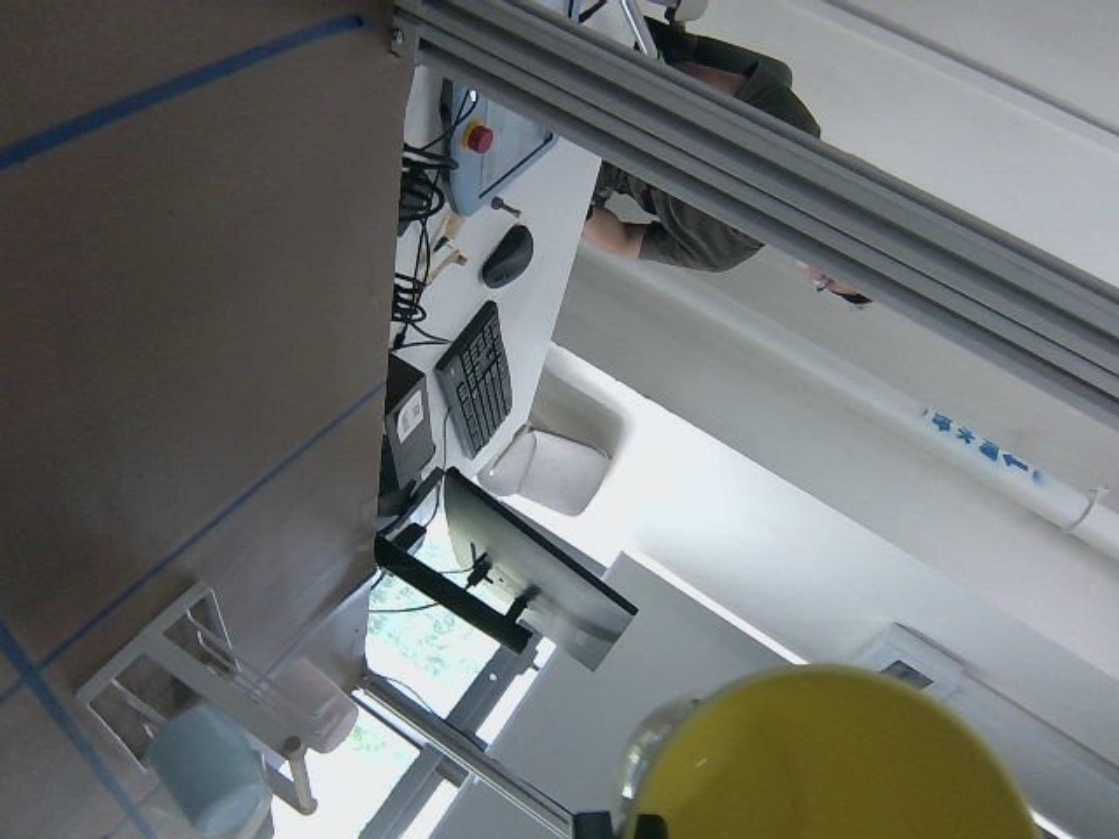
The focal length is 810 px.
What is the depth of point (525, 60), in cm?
49.5
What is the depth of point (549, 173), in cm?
119.9
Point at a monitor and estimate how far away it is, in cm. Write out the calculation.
Location: (549, 584)
Edge pixels: (445, 511), (619, 634)
Size in pixels = sqrt((619 - 445)**2 + (634 - 511)**2) = 213 px
Real size ~ 31.2 cm
Distance from the camera = focal length * real size / size in pixels = 810 * 31.2 / 213 = 118.6 cm
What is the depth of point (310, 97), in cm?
51.2
